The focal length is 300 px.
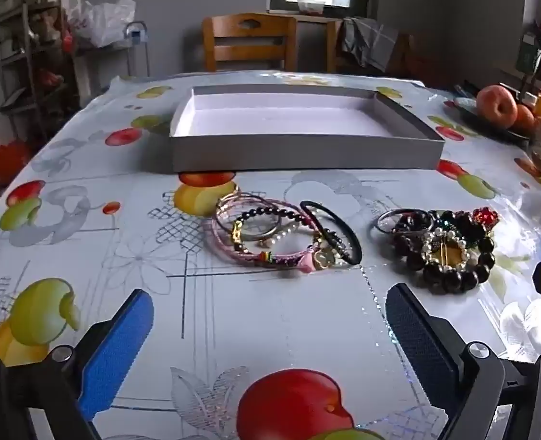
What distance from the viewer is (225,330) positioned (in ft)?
0.491

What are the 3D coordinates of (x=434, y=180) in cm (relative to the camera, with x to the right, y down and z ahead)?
(17.7, -4.1, 28.2)

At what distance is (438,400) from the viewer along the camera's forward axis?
64 mm

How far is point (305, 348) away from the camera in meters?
0.143

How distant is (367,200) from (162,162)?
0.666ft

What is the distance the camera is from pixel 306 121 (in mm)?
378

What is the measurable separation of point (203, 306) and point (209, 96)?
12.97 inches

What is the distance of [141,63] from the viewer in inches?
43.87

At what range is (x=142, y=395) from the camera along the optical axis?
0.116 m

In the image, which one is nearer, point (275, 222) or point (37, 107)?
point (275, 222)

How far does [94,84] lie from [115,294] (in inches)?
58.37

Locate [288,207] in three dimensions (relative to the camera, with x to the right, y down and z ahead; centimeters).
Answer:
(1.4, -1.0, 22.5)

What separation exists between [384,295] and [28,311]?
23.2 cm

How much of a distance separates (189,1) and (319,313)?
4.539 feet

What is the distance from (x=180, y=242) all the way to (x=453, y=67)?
4.845 ft

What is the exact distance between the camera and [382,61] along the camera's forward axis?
1093mm

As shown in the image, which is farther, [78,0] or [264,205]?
[78,0]

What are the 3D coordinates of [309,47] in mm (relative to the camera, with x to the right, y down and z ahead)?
(183, -791, 1191)

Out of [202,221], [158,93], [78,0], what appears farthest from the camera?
[78,0]

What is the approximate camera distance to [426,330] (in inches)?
3.07

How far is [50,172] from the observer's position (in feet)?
0.888

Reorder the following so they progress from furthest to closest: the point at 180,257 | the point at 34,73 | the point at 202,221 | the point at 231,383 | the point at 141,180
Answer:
the point at 34,73 → the point at 141,180 → the point at 202,221 → the point at 180,257 → the point at 231,383

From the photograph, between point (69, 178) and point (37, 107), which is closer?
point (69, 178)
